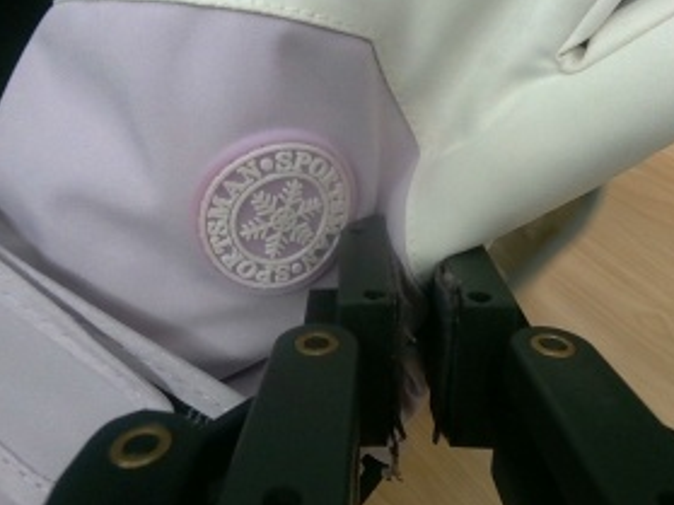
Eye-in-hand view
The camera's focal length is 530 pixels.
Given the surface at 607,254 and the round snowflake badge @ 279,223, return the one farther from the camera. The surface at 607,254
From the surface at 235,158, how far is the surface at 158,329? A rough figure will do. ~34mm
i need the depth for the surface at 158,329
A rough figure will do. ~93mm
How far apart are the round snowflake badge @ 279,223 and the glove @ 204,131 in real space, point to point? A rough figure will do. ~20mm
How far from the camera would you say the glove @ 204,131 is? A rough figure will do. ~79mm
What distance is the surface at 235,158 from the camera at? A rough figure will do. ~81mm
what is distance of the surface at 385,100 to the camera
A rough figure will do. ~86mm
